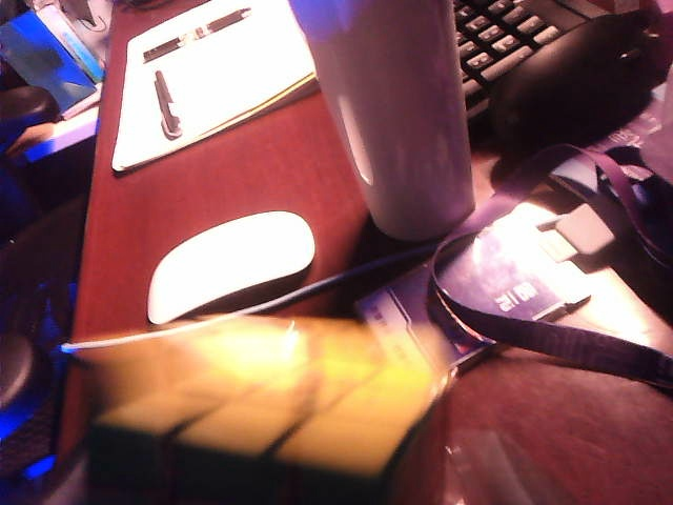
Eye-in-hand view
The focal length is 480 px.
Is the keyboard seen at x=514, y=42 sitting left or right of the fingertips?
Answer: right
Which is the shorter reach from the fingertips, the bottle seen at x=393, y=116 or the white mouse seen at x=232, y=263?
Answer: the bottle
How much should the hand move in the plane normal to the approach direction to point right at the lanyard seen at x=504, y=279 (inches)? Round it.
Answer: 3 inches right / 2 inches down
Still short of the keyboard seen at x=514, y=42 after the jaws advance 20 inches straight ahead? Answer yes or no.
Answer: no
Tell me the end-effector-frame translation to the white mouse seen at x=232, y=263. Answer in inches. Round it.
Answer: 3 inches left / 3 inches down / 7 inches forward
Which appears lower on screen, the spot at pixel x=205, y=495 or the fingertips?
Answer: the spot at pixel x=205, y=495
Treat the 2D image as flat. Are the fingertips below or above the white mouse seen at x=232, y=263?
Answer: below
